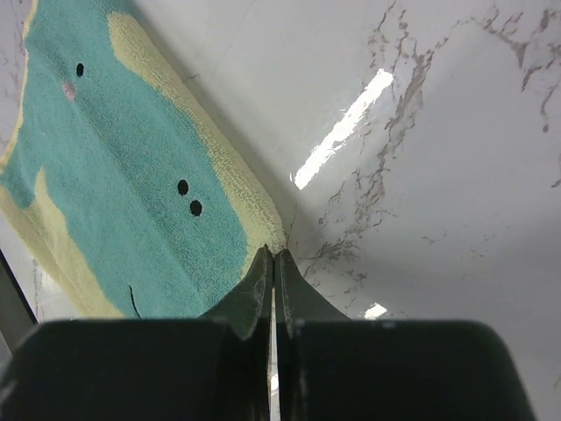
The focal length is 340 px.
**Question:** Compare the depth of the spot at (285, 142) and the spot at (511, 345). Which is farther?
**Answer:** the spot at (285, 142)

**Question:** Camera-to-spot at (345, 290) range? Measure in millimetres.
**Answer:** 147 mm

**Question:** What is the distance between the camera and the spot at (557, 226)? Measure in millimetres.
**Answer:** 100 mm

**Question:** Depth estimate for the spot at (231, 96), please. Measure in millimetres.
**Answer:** 162 mm

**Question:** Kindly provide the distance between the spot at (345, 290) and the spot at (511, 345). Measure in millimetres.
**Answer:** 60 mm

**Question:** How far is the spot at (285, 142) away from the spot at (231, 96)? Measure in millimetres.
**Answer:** 37 mm

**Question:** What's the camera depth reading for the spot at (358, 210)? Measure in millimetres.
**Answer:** 136 mm

